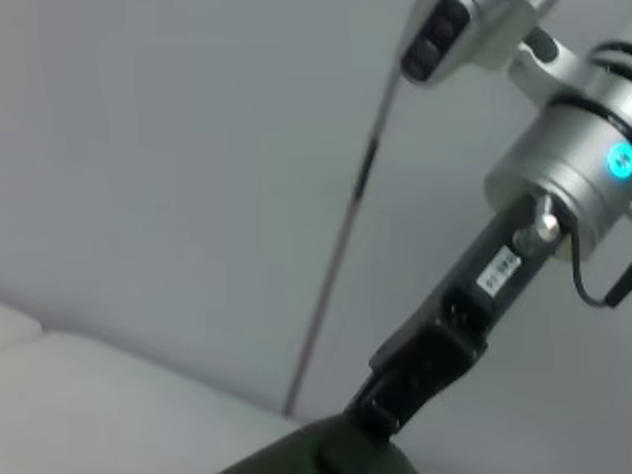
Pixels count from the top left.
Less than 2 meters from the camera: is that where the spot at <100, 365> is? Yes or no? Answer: yes
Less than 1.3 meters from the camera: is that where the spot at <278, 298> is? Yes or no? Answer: yes
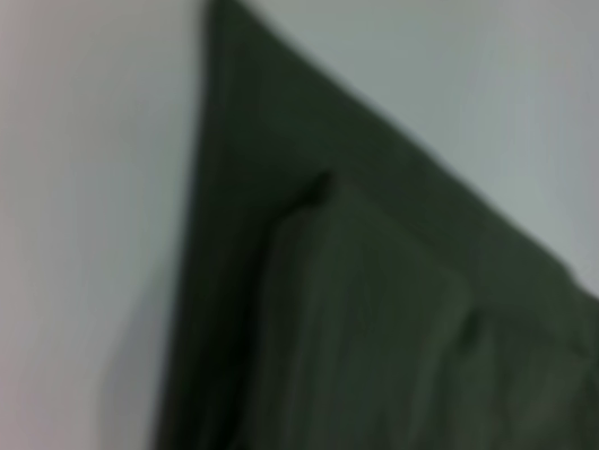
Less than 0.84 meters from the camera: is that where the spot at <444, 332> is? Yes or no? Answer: yes
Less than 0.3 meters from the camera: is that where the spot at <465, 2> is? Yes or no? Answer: no
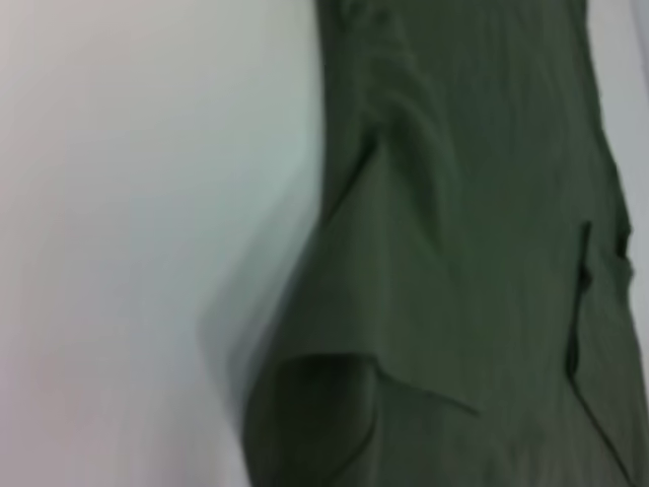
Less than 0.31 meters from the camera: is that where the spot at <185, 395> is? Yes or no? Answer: yes
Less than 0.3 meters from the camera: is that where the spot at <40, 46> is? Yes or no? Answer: yes
